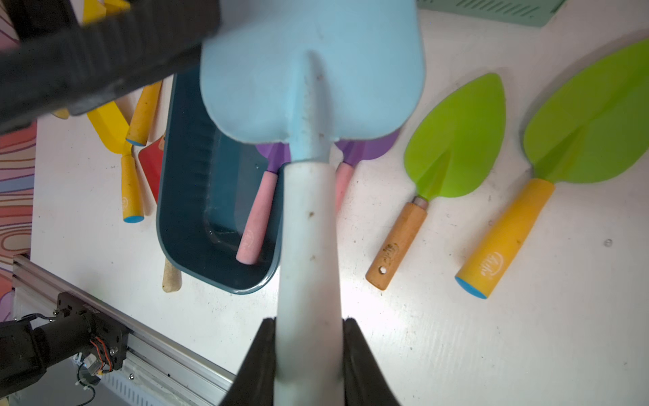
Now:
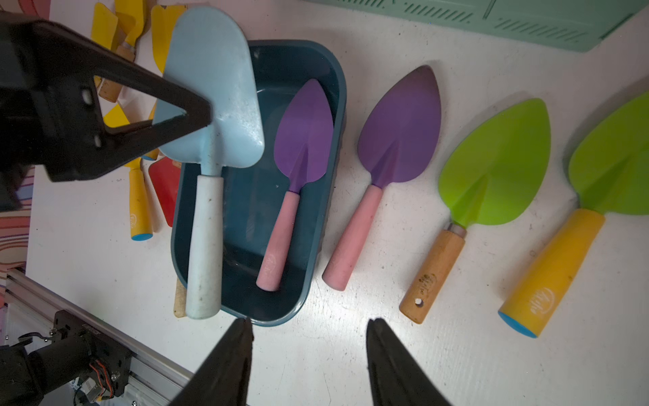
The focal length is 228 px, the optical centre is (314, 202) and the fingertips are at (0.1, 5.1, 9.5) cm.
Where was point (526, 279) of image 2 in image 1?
[479, 246]
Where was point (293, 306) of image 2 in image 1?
[266, 275]
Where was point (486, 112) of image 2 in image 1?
[449, 89]
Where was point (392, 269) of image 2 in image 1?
[363, 243]
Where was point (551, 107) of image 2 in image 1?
[507, 80]
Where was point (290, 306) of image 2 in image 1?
[262, 275]
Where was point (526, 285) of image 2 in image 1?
[479, 251]
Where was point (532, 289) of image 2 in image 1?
[484, 254]
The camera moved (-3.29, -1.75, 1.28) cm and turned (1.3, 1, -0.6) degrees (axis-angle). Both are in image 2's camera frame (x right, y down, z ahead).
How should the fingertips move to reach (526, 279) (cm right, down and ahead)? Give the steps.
In image 1: (479, 246)
Lens distortion: small
Corrected for the turn = (479, 246) rotated by (-1.3, -1, 0.6) degrees = (473, 253)
Shift in x = 473 − 526 = -53 px
Pixels from centre = 473 − 314 = 159 px
Depth = (focal length × move right − pixels from centre × move ahead) ÷ shift = (228 × (-3.29) − 159 × 1.28) ÷ (-53) = (-750.12 − 203.52) ÷ (-53) = -953.64 ÷ (-53) = 18.0 cm
Right of the camera ≈ 16.9 cm
Down from the camera ≈ 5.7 cm
Offset = (right, down, depth) − fingertips = (16.9, 5.7, 18.0) − (0.1, 5.1, 9.5) = (16.8, 0.6, 8.5) cm
Between the fingers? no
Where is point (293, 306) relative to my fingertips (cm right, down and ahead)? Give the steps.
In image 1: (266, 275)
Lens distortion: small
Corrected for the turn = (266, 275) rotated by (-1.3, -1, 0.6) degrees = (261, 281)
Shift in x = 261 − 293 = -32 px
Pixels from centre = 261 − 314 = -53 px
Depth = (focal length × move right − pixels from centre × move ahead) ÷ shift = (228 × (-3.29) − (-53) × 1.28) ÷ (-32) = (-750.12 − (-67.84)) ÷ (-32) = -682.28 ÷ (-32) = 21.3 cm
Right of the camera ≈ -1.9 cm
Down from the camera ≈ 9.1 cm
Offset = (right, down, depth) − fingertips = (-1.9, 9.1, 21.3) − (0.1, 5.1, 9.5) = (-2.0, 4.0, 11.8) cm
Between the fingers? no
